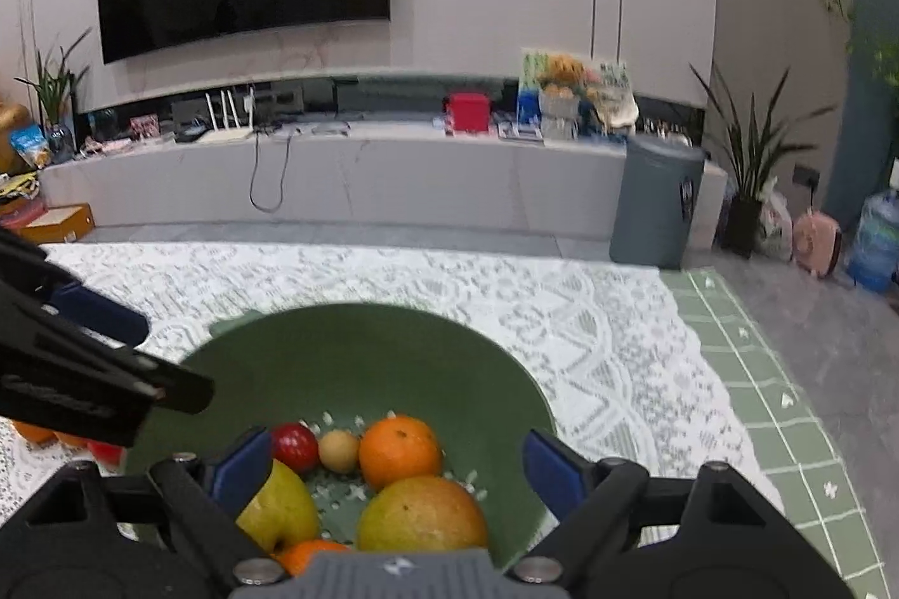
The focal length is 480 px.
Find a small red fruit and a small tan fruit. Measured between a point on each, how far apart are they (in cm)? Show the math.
Small red fruit: at (294, 447), depth: about 26.4 cm
Small tan fruit: at (339, 451), depth: about 26.3 cm
Offset in the image plane: about 2.6 cm
Depth offset = 26.4 - 26.3 = 0.1 cm
Distance = sqrt(offset in the image plane^2 + depth offset^2) = sqrt(2.6^2 + 0.1^2) = 2.6 cm
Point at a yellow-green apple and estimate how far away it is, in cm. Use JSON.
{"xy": [280, 513], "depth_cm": 19.4}
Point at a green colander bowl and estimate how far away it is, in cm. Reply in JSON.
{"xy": [407, 351], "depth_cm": 28.3}
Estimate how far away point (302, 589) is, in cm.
5.1
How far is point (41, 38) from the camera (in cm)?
147.3
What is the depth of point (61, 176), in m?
1.642
